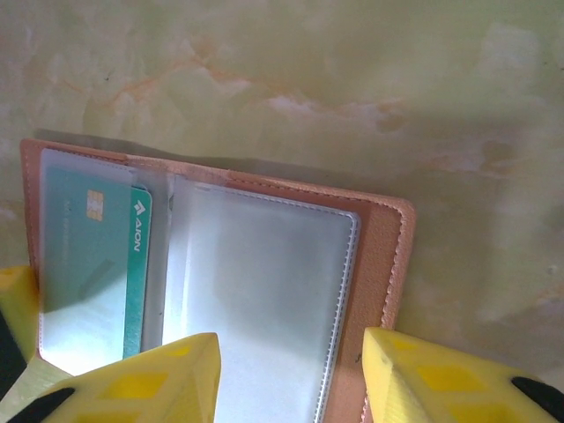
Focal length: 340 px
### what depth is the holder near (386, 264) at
Roughly 4.0 inches from the viewpoint.

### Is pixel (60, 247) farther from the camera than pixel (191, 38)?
Yes.

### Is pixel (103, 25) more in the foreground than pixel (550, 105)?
No.

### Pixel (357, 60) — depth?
Approximately 3.9 inches.

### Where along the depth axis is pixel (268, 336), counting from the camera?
Maybe 4.5 inches.

